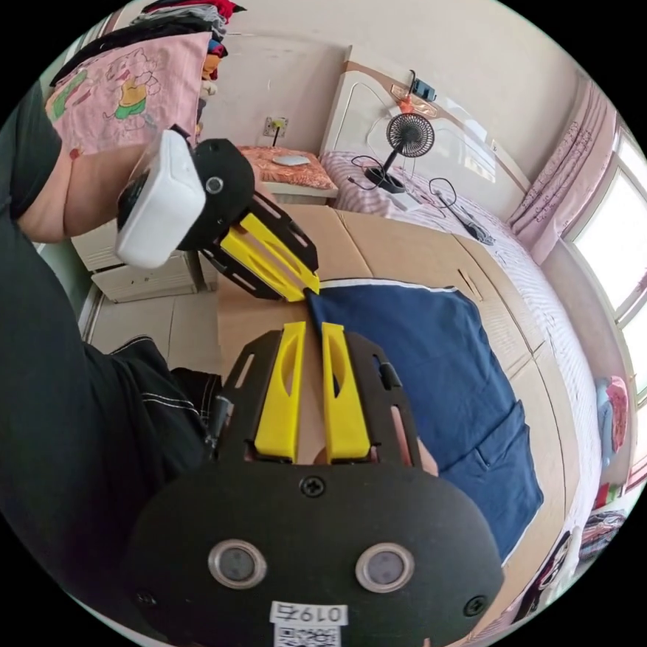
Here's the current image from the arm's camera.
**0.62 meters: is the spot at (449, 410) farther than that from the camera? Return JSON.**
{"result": false}

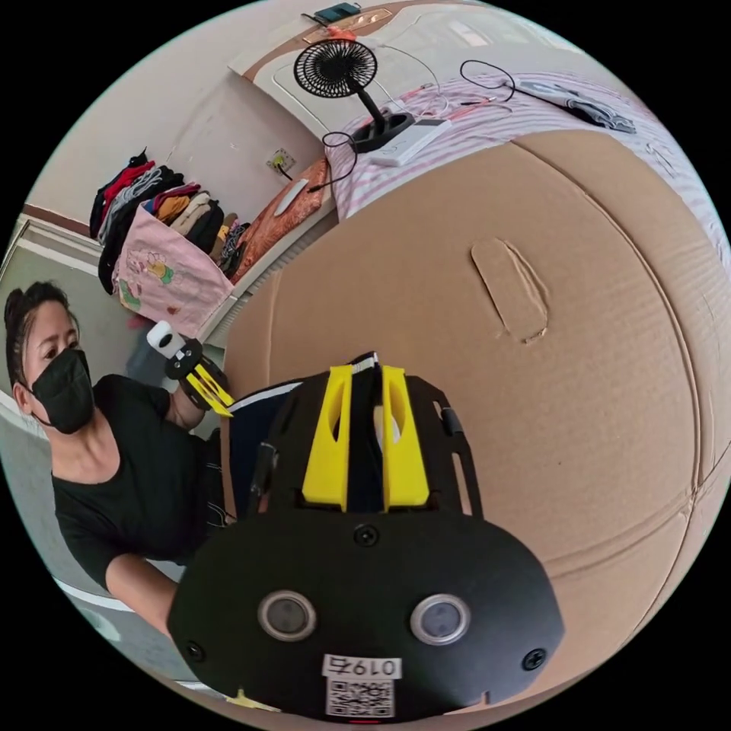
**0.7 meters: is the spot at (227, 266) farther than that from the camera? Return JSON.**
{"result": true}

